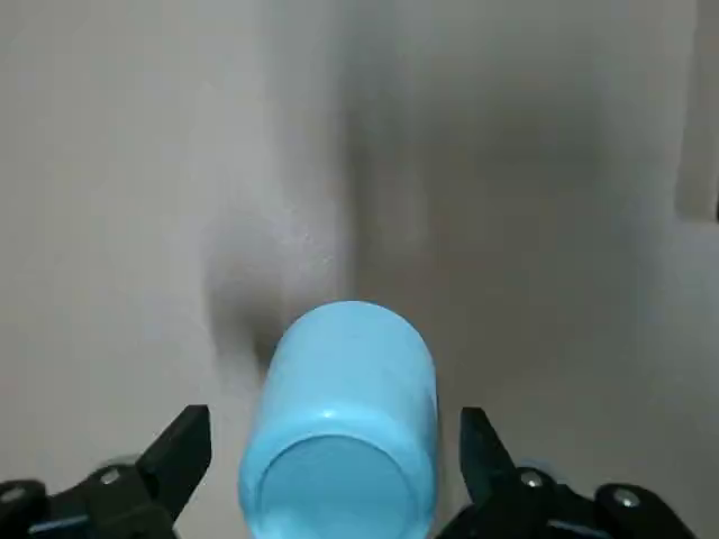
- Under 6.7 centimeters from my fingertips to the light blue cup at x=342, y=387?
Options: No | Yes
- Yes
